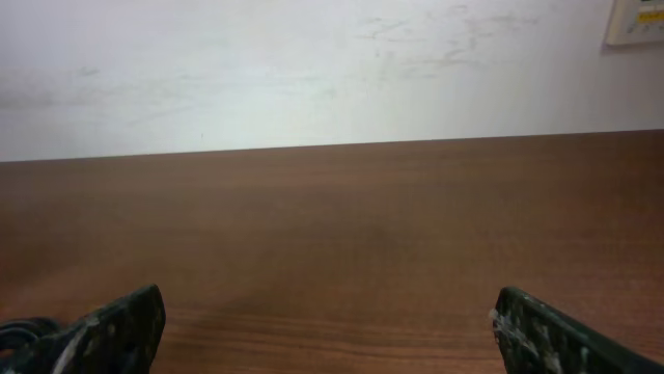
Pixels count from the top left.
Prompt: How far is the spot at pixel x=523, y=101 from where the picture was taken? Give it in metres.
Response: The depth is 0.554 metres.

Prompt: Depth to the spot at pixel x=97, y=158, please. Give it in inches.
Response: Roughly 28.1 inches.

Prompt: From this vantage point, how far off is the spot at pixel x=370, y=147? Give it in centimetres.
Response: Roughly 60.8 centimetres.

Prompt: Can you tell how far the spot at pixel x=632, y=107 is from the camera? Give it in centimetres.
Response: Maybe 53.6 centimetres.

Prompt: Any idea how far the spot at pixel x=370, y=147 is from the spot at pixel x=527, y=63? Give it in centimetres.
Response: 27.9 centimetres

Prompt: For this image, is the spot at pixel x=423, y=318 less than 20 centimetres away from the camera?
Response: nope

